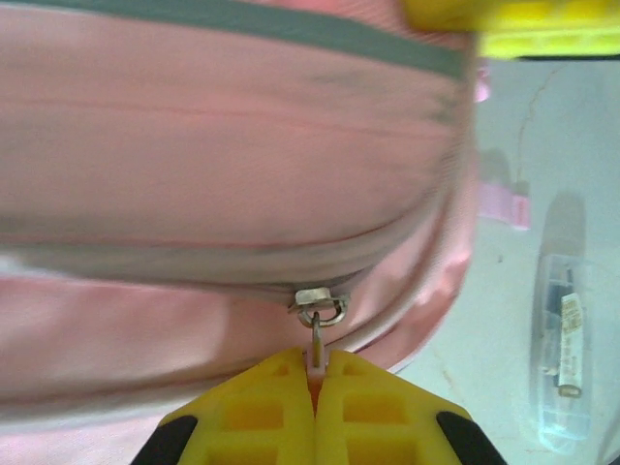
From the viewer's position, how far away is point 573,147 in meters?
0.327

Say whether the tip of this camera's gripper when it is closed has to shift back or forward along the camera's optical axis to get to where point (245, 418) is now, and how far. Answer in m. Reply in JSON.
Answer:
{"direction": "back", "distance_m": 0.022}

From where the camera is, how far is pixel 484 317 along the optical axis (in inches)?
10.52

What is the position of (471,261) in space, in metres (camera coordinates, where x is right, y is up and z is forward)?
(0.114, -0.022, 0.269)

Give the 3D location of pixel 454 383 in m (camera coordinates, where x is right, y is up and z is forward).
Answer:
(0.096, -0.102, 0.251)

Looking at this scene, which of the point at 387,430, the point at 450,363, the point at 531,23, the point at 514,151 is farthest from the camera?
the point at 514,151

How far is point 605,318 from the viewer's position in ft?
1.024

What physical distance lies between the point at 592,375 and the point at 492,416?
0.096 metres

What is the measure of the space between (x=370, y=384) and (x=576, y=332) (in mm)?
272

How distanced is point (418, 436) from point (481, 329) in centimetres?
23.5

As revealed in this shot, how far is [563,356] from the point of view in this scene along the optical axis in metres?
0.266

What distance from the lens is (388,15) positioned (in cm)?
11.2

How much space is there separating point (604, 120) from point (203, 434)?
429 millimetres

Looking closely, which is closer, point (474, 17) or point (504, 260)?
point (474, 17)

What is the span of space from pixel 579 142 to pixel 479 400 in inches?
9.41

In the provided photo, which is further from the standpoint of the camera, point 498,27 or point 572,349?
point 572,349

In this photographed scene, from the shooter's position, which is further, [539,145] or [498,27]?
[539,145]

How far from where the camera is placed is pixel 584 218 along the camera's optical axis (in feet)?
1.047

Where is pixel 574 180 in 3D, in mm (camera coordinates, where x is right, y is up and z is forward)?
(225, 42, 321)

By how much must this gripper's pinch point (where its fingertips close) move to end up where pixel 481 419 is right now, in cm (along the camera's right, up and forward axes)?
(11.4, -9.4, 16.2)

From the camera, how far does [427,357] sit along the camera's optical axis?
0.246m

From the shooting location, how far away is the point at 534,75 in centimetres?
32.0

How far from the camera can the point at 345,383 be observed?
7.5 centimetres

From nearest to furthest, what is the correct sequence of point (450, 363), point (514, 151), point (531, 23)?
point (531, 23)
point (450, 363)
point (514, 151)

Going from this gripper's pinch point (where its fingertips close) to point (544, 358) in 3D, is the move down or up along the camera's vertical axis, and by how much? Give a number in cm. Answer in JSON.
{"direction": "down", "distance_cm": 5.7}

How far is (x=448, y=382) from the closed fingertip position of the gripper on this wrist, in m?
0.191

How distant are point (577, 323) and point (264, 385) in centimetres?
28.8
